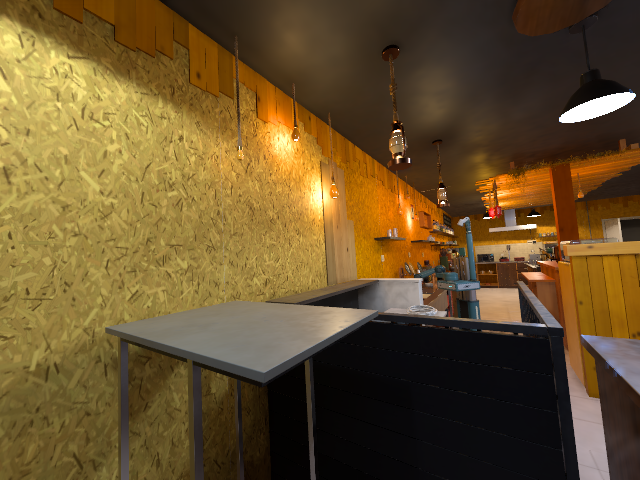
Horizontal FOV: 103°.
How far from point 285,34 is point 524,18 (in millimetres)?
1311

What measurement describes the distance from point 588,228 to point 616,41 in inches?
359.91

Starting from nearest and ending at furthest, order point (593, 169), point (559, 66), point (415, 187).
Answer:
point (559, 66) < point (593, 169) < point (415, 187)

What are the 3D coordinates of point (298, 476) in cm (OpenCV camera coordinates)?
(-12.1, 133.5, 144.9)

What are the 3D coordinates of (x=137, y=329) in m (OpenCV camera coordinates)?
(-0.604, 0.296, 0.850)

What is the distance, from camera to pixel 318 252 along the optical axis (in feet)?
7.223

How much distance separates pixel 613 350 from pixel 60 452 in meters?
1.886

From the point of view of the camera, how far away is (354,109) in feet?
7.451

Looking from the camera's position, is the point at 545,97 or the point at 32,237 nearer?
the point at 32,237

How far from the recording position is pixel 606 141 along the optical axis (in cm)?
333.7

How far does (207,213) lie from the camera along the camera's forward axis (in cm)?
136.8

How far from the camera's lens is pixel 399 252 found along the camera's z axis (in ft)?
13.406

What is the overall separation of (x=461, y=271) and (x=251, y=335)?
2.474 metres

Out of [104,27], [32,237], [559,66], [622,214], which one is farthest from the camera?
[622,214]

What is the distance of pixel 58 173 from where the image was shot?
0.905 metres

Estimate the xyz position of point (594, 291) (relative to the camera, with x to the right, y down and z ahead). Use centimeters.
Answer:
(249.0, 46.7, 232.9)

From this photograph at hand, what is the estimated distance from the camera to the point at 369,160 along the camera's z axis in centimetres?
332.8

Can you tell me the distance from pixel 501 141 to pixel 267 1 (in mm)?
3106

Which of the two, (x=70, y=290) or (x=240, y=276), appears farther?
(x=240, y=276)

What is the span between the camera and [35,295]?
835mm

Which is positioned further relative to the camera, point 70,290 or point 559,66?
point 559,66

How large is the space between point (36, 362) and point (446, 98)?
2.892 m

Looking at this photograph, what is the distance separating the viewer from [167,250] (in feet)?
3.886
